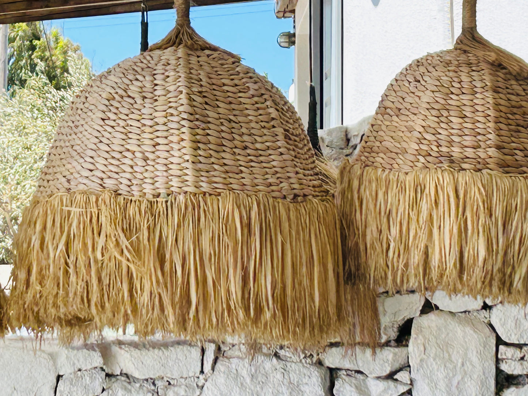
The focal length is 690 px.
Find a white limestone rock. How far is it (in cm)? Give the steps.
Position in the image: (152, 360)
Edge pixels: (103, 358), (200, 361)
Size in pixels = sqrt((200 - 103)**2 + (361 - 358)**2) = 97 px
Real size ~ 31.0 cm
Depth = focal length * real size / size in pixels = 690 * 31.0 / 97 = 220.5 cm
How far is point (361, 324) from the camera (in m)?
2.131
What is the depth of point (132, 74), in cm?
181.8
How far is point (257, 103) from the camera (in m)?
1.832
